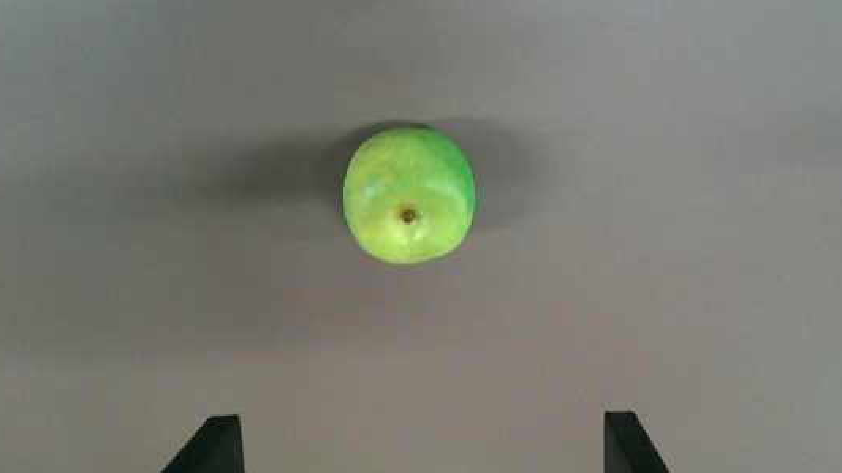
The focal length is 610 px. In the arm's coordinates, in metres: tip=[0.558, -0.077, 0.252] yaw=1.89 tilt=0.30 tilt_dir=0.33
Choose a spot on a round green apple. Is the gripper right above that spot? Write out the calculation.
Round green apple: pixel (410, 193)
Going straight down, the gripper lands at: (439, 164)
Gap right in the picture ≈ -0.016 m
Gap up in the picture ≈ -0.014 m
Picture right, in the arm's axes = (cos(yaw), sin(yaw)) = (cos(1.89), sin(1.89)) = (-0.314, 0.949)
Picture up, in the arm's axes = (-sin(yaw), cos(yaw)) = (-0.949, -0.314)
Move = gap right * picture right + gap up * picture up = -0.016 * (-0.314, 0.949) + (-0.014) * (-0.949, -0.314) = (0.018, -0.011) m
Goal = tip + move = (0.558, -0.077) + (0.018, -0.011) = (0.576, -0.088) m
Distance to move = sqrt(0.018^2 + (-0.011)^2) = 0.021 m
Lined up (within 0.02 m)? 0.021 >= 0.02, so no
